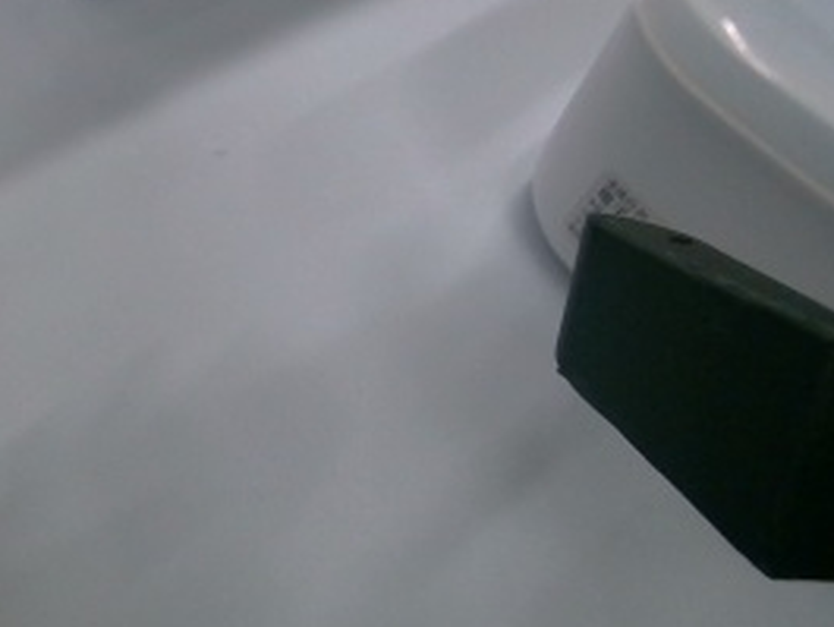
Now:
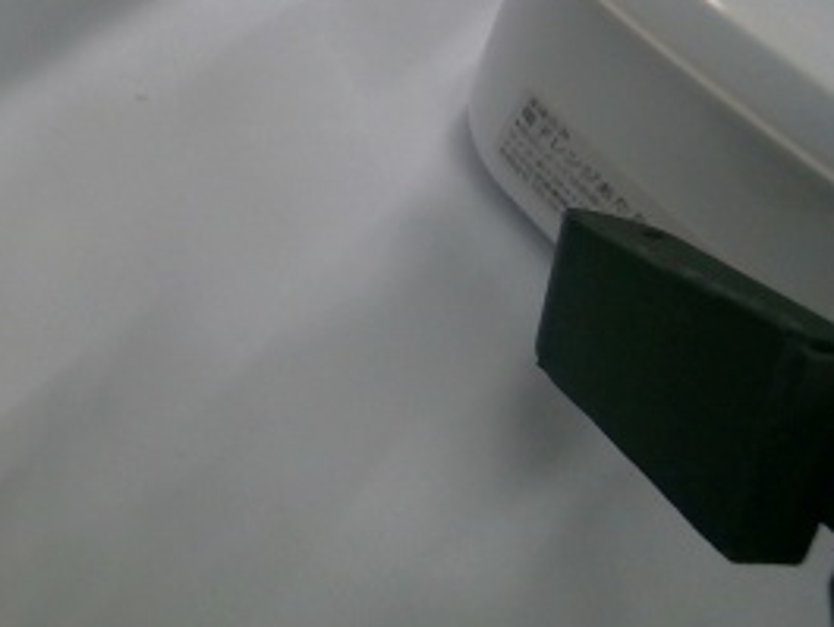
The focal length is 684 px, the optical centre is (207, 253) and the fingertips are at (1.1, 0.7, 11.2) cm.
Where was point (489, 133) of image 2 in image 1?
[556, 210]
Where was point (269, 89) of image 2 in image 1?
[341, 154]
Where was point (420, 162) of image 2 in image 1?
[481, 232]
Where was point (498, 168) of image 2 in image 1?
[562, 242]
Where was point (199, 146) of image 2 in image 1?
[273, 201]
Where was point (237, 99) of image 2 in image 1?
[311, 160]
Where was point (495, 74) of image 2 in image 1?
[566, 148]
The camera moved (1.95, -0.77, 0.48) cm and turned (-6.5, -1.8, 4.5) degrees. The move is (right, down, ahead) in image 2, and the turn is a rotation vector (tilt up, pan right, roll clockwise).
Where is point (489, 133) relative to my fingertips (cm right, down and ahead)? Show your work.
Same point in image 1: (556, 210)
Lens distortion: small
Without the rotation = (556, 210) rotated by (6.5, 1.8, -4.5) degrees = (582, 101)
Shift in x = 582 - 489 = 93 px
Pixels from centre = 582 - 207 = 375 px
Depth = (focal length × move right - pixels from centre × move ahead) / shift = (684 × 1.95 - 375 × 0.48) / 93 = (1333.8 - 180) / 93 = 1153.8 / 93 = 12.4 cm
Right of the camera = (x - centre x) × depth / focal length = (489 - 207) × 12.4 / 684 = 5.1 cm
Down from the camera = (y - centre y) × depth / focal length = (133 - 253) × 12.4 / 684 = -2.2 cm
From the fingertips = (right, down, depth) - fingertips = (5.1, -2.2, 12.4) - (1.1, 0.7, 11.2) = (4.0, -2.9, 1.2) cm
Between the fingers? no
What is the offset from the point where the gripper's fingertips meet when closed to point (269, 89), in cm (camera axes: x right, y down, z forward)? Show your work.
Same point in image 1: (341, 154)
Lens distortion: small
Without the rotation = (341, 154) rotated by (6.5, 1.8, -4.5) degrees = (355, 61)
Shift in x = 355 - 269 = 86 px
Pixels from centre = 355 - 207 = 148 px
Depth = (focal length × move right - pixels from centre × move ahead) / shift = (684 × 1.95 - 148 × 0.48) / 86 = (1333.8 - 71.04) / 86 = 1262.76 / 86 = 14.7 cm
Right of the camera = (x - centre x) × depth / focal length = (269 - 207) × 14.7 / 684 = 1.3 cm
Down from the camera = (y - centre y) × depth / focal length = (89 - 253) × 14.7 / 684 = -3.5 cm
From the fingertips = (right, down, depth) - fingertips = (1.3, -3.5, 14.7) - (1.1, 0.7, 11.2) = (0.2, -4.2, 3.5) cm
Between the fingers? no
